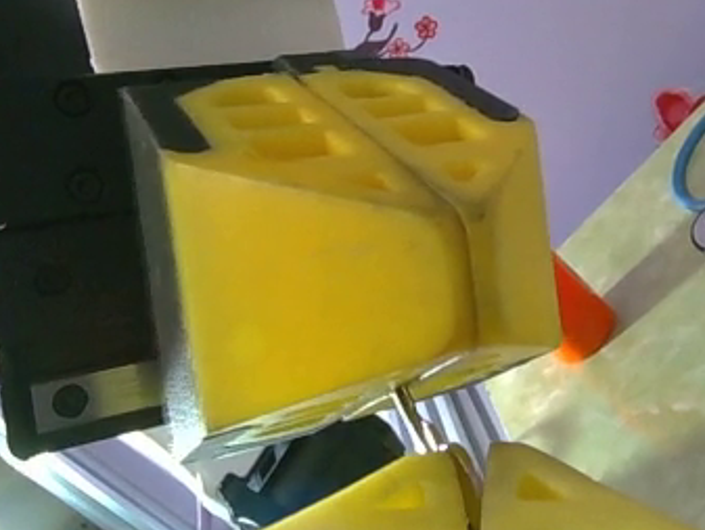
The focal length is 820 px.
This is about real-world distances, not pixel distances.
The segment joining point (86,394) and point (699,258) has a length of forty-six centimetres.
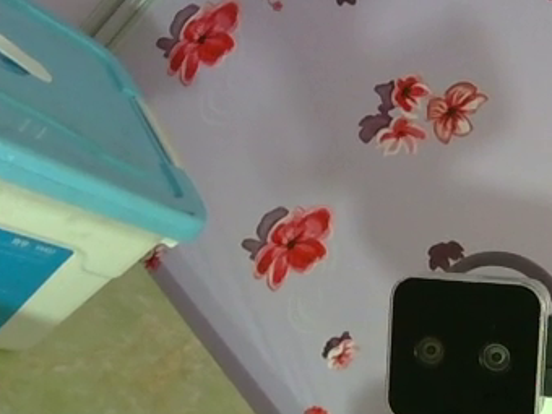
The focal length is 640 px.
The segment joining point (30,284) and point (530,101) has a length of fifty-two centimetres.
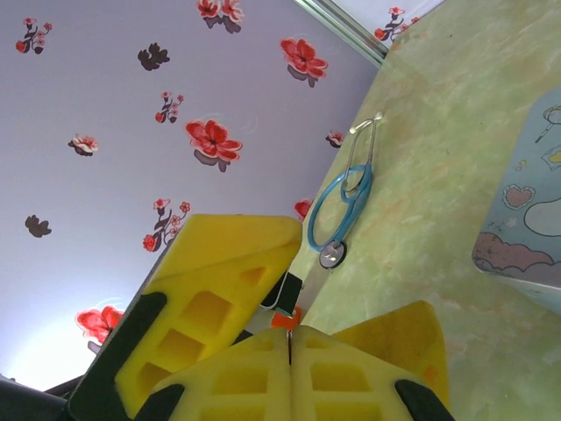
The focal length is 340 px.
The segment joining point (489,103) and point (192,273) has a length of forty-one centimetres.
